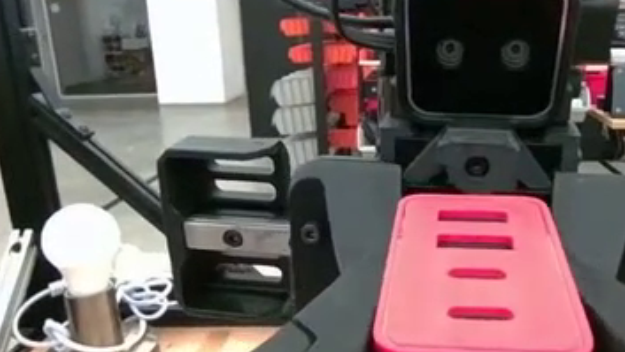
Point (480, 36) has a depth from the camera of 15.1 cm.
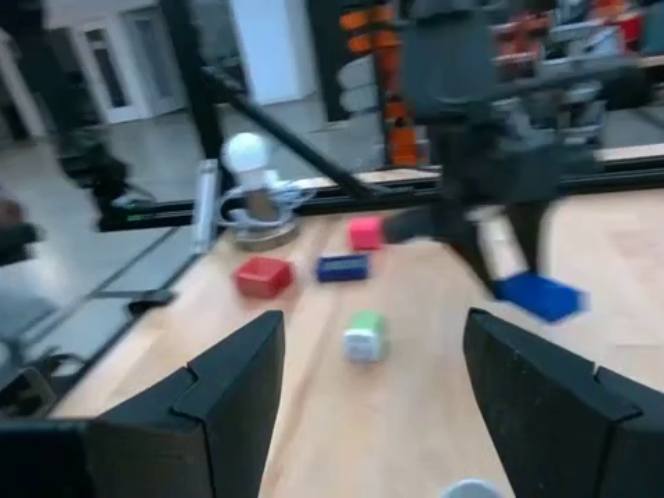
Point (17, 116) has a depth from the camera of 479.9 cm.
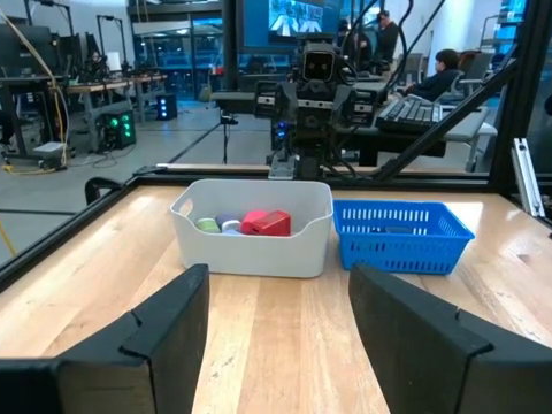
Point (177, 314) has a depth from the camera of 7.2 cm.
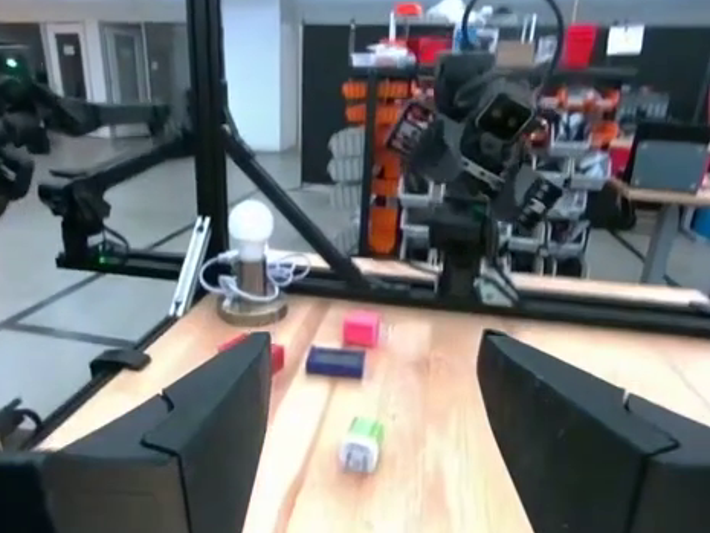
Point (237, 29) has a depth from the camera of 508.2 cm.
